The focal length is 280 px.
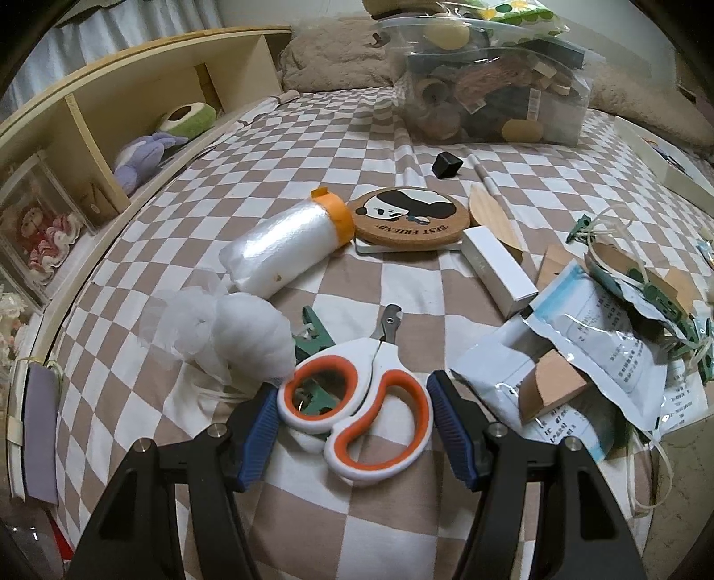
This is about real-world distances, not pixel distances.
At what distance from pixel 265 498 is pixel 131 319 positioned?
19.1 cm

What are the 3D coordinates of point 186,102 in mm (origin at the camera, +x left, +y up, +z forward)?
(542, 659, 575)

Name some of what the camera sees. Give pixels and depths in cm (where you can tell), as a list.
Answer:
- panda coaster [408, 214]: 19.9 cm
- white-and-orange clippers [357, 411]: 9.9 cm
- orange cap [338, 217]: 17.6 cm
- clear bin [496, 85]
- white mesh puff [237, 339]
- white box [498, 268]: 14.7 cm

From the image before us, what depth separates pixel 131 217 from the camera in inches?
12.29

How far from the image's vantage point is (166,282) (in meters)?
0.201

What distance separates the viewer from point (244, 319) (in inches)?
3.73

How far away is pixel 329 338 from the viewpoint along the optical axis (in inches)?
5.32

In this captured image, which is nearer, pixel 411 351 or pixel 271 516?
pixel 271 516

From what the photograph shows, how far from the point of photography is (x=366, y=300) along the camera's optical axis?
0.542ft

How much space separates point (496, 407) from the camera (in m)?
0.109

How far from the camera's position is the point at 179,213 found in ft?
0.936

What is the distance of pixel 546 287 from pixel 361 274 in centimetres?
11.7

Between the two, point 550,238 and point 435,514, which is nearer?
point 435,514

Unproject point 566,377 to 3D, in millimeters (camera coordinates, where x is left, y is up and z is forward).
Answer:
(-95, -32, 93)

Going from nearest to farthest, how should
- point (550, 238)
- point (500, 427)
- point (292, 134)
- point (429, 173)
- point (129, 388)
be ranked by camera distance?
point (500, 427)
point (129, 388)
point (550, 238)
point (429, 173)
point (292, 134)

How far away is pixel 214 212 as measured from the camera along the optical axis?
10.54 inches

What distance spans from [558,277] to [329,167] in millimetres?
276

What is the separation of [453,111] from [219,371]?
0.421 m
